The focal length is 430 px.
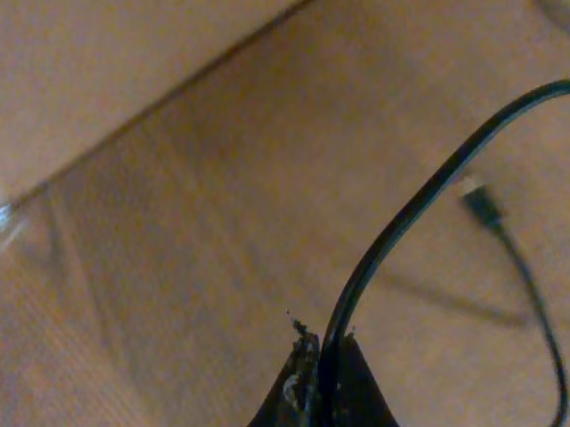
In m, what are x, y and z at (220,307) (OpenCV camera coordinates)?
(-0.024, 0.036, 0.168)

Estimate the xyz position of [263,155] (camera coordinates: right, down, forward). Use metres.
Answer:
(-0.008, -0.024, 0.179)

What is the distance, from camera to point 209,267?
0.170 m

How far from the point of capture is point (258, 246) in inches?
6.78

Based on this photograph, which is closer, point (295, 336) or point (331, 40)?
point (295, 336)

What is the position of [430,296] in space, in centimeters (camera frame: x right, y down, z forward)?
(5.9, 3.4, 16.8)

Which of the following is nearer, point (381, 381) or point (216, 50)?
point (381, 381)

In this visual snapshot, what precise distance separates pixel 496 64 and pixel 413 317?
0.123 meters

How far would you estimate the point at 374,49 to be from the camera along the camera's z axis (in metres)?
0.188

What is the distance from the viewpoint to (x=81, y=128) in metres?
0.179

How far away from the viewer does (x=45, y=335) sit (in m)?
0.166

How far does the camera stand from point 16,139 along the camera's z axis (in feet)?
0.547

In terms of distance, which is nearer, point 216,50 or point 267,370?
point 267,370

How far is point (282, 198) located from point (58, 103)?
0.089 m

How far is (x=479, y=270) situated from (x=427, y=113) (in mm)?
72

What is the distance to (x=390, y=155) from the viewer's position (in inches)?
7.06

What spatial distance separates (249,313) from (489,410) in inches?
3.99

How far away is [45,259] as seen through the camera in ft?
0.561

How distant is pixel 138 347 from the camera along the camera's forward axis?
16.5 centimetres

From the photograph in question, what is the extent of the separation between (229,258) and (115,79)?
0.269 feet

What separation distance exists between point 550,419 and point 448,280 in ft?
0.221
